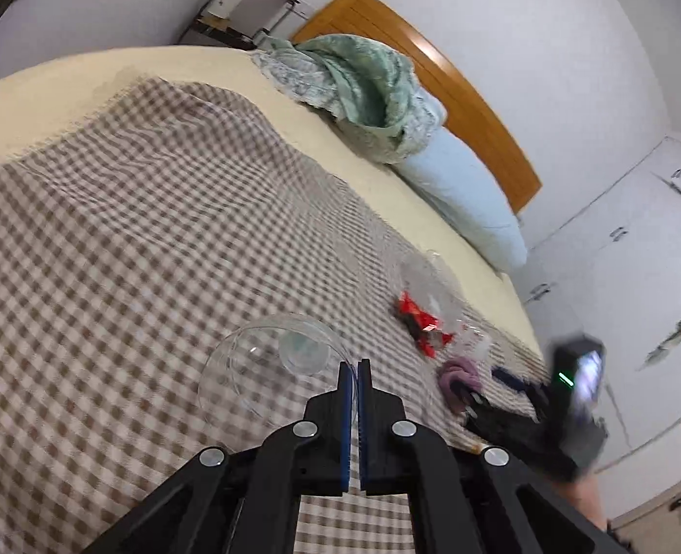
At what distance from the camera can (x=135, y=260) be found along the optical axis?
17.3 centimetres

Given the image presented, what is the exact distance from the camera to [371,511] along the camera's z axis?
6.95 inches

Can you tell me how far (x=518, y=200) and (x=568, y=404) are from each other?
79.55 inches

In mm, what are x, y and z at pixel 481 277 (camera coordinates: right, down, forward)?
(513, -2, 1013)

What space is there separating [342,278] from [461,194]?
0.935 meters

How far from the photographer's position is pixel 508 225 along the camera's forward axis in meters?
1.200

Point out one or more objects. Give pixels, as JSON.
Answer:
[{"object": "clear plastic bowl", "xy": [269, 363]}]

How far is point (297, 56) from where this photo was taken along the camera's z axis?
737 millimetres

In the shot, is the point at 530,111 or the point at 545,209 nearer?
the point at 530,111

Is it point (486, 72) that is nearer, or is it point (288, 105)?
point (288, 105)

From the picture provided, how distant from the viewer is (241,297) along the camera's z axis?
226 millimetres

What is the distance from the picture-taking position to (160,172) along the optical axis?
232 millimetres

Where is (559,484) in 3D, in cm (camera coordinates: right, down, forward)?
(15.6, 14.6, 13.3)

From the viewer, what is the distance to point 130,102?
22.7cm

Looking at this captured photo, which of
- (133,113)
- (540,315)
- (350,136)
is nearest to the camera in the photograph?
(133,113)

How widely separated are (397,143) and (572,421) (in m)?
0.845

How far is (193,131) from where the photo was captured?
27.9cm

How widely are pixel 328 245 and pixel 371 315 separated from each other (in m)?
0.102
